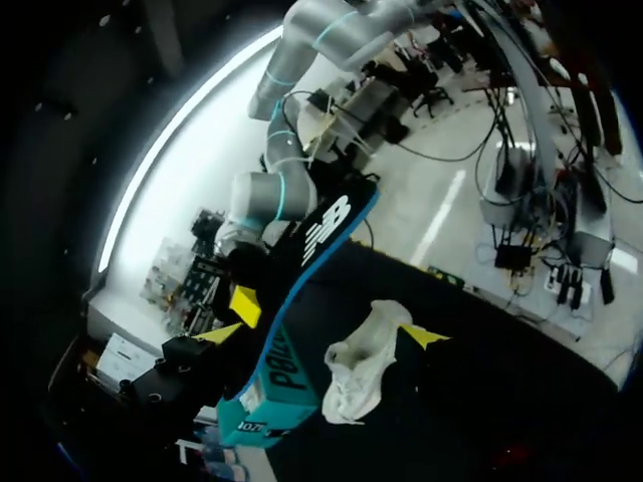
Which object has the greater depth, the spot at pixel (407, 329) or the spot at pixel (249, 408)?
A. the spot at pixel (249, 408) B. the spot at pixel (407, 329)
A.
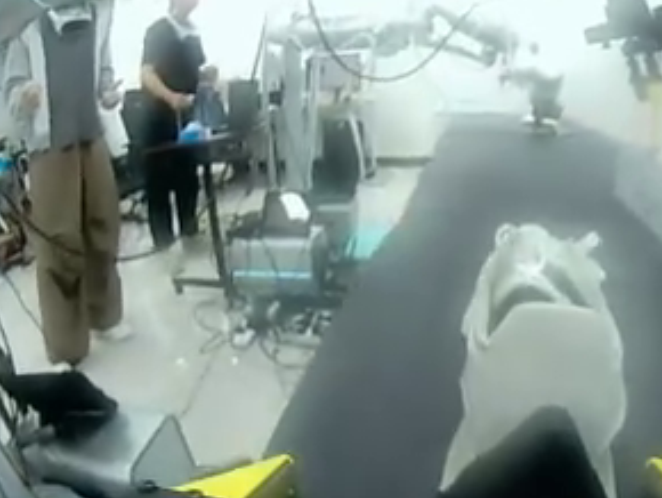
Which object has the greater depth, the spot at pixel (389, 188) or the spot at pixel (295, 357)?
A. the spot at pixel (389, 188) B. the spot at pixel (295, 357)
A.
